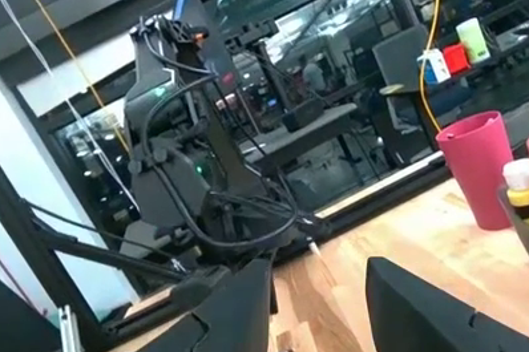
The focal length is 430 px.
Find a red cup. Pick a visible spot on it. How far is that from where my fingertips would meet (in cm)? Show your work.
Where the fingertips would meet: pixel (327, 275), depth ≈ 10.9 cm
Red cup: pixel (475, 138), depth ≈ 49.0 cm
Ahead = object depth - fingertip depth = 49.0 - 10.9 = 38.1 cm
Right of the fingertips ≈ 20.5 cm
Down from the fingertips ≈ -9.0 cm
Total distance = √(ahead² + right² + down²) = √(38.1² + 20.5² + (-9.0)²) = 44.2 cm
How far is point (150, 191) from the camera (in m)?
0.403
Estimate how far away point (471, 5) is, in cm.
361.4
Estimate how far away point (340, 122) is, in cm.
128.0
